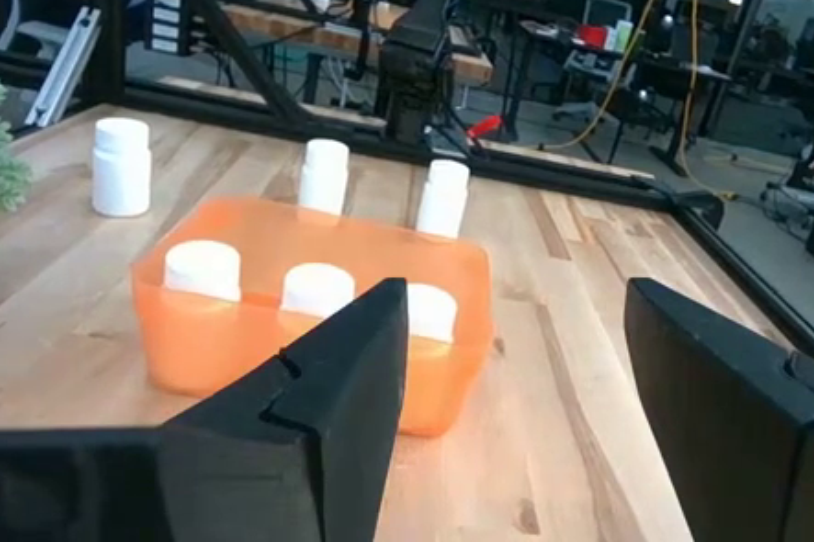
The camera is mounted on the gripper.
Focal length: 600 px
1. What's the 3D distance the orange basket near <210, 338> to the bottle near <120, 195>? Roughly is fine.
Approximately 0.24 m
2. Please, the length of the bottle near <120, 195>? Roughly is fine.
Approximately 0.08 m
3. Estimate how far from the lens the bottle near <120, 195> is. Roughly is fine.
Approximately 0.47 m
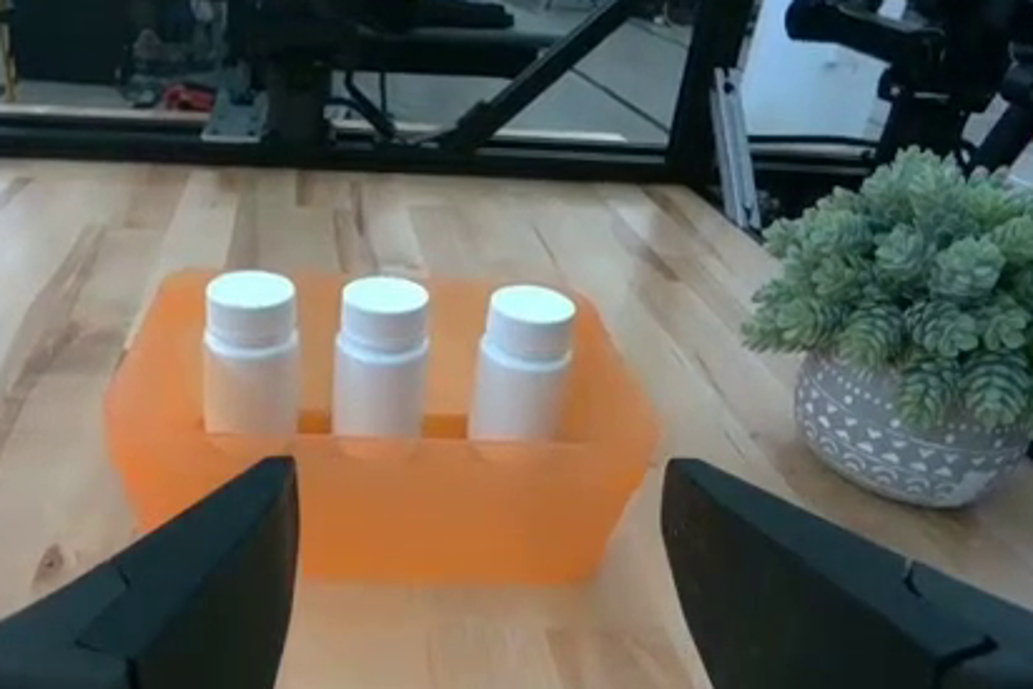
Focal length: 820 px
4. What's the 3D distance the orange basket near <440, 509> to the cap near <249, 296>? Roughly is fine.
Approximately 0.11 m
5. Estimate how far from the lens the cap near <249, 296> is. Roughly is fine.
Approximately 0.31 m
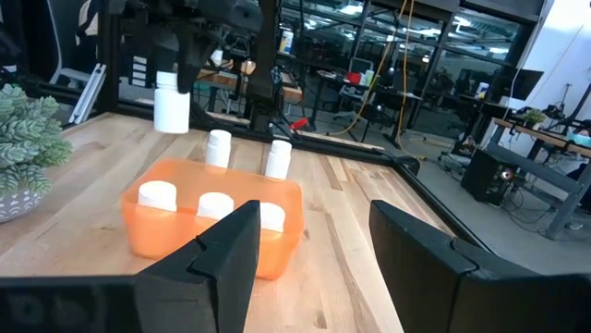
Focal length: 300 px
6. What's the 3D distance the orange basket near <161, 229> to the bottle near <171, 102>? Roughly is fine.
Approximately 0.16 m
7. Estimate how far from the lens the bottle near <171, 102> is. Roughly is fine.
Approximately 0.37 m
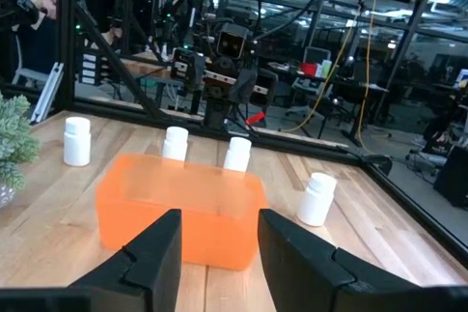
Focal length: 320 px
8. Estimate how far from the lens the bottle near <77, 136> is. Roughly is fine.
Approximately 0.49 m
